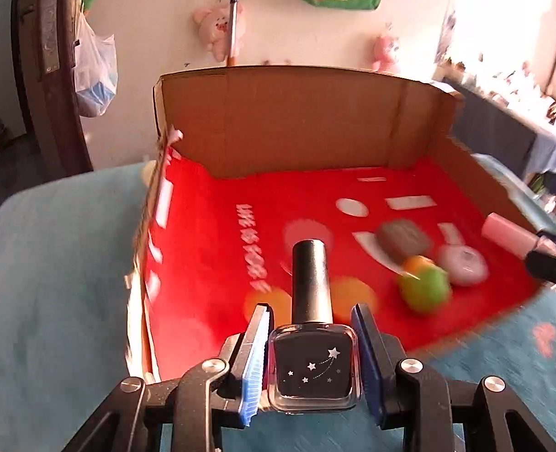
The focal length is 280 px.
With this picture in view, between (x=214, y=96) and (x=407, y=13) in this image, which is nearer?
(x=214, y=96)

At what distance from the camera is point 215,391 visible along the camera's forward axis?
7.0 centimetres

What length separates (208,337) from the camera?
0.591ft

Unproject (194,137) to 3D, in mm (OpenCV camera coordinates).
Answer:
(-94, -98, 294)

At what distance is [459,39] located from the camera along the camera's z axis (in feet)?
3.412

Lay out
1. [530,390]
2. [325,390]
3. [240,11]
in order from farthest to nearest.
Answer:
[240,11] → [530,390] → [325,390]

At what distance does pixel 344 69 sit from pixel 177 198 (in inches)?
8.60

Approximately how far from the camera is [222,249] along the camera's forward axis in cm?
25.2

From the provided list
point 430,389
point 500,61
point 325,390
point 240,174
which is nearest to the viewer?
point 430,389

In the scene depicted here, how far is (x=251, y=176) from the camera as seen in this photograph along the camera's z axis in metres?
0.341

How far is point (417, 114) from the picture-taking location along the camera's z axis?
0.317 metres

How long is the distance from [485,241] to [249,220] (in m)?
0.268

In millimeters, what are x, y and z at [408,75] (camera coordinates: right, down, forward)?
(637, -784, 1179)

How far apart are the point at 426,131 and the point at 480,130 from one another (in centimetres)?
107.1

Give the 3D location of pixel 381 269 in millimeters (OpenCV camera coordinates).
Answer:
(94, 39, 242)

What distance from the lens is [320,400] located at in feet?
0.277

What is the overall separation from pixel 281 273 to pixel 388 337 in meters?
0.155

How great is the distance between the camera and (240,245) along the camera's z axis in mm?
259

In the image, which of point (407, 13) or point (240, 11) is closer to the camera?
point (240, 11)

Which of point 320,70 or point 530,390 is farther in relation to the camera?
point 320,70

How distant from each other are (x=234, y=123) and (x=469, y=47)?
1607 millimetres

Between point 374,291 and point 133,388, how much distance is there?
0.201m

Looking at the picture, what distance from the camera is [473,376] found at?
16.3 centimetres
